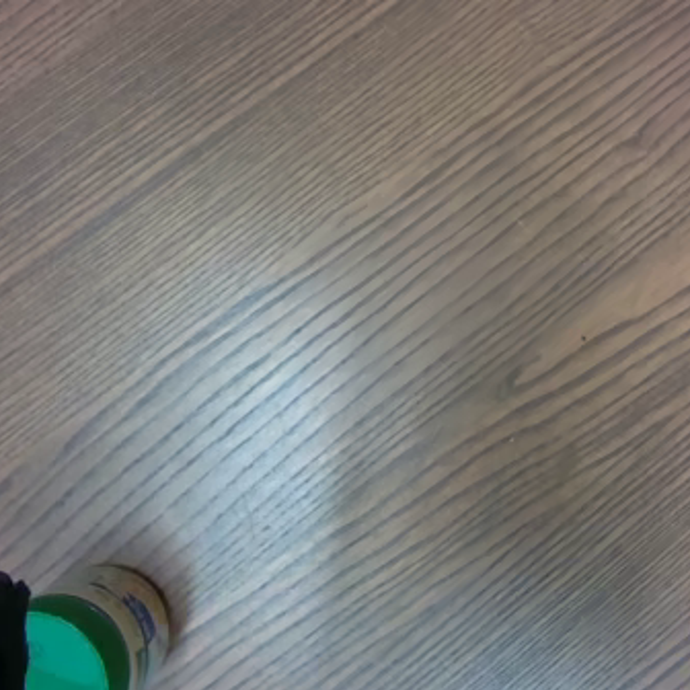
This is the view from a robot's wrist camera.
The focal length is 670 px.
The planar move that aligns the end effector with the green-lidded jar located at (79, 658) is 12 centimeters left and 14 centimeters down.
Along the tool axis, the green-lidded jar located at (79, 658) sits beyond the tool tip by 12 centimeters.
